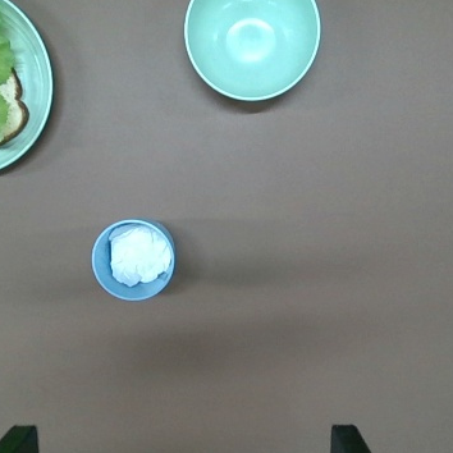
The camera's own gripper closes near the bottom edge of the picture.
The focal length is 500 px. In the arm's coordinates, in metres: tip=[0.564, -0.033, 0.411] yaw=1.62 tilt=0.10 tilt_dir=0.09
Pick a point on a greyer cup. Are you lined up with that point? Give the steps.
Greyer cup: pixel (135, 261)
Spot straight below the gripper: (207, 235)
Offset right in the picture ≈ -0.077 m
Offset up in the picture ≈ -0.019 m
Picture right, in the arm's axes = (cos(yaw), sin(yaw)) = (cos(1.62), sin(1.62)) = (-0.049, 0.999)
Picture up, in the arm's axes = (-sin(yaw), cos(yaw)) = (-0.999, -0.049)
Move = offset right × picture right + offset up × picture up = -0.077 × (-0.049, 0.999) + (-0.019) × (-0.999, -0.049) = (0.023, -0.076) m
New position = tip + move = (0.564, -0.033) + (0.023, -0.076) = (0.587, -0.109) m
Length of the move = √(0.023² + (-0.076)²) = 0.079 m
Lined up (within 0.02 m)? 0.079 ≥ 0.02, so no
